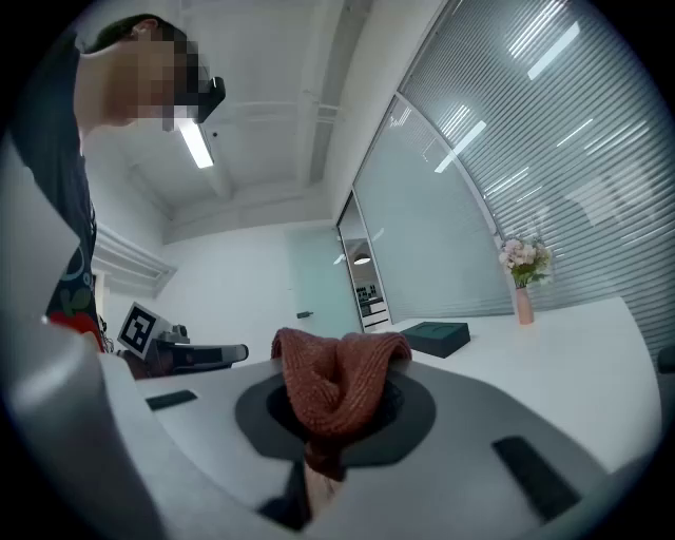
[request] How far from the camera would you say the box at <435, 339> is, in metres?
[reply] 0.44m
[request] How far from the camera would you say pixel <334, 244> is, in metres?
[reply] 2.49m
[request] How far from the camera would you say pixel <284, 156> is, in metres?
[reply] 2.22m
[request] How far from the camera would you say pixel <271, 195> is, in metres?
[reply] 2.57m
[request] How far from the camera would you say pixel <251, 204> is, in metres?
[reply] 2.44m
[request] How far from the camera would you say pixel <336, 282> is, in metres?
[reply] 2.35m
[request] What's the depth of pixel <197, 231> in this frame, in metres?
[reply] 2.09m
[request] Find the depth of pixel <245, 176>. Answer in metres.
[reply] 2.33m
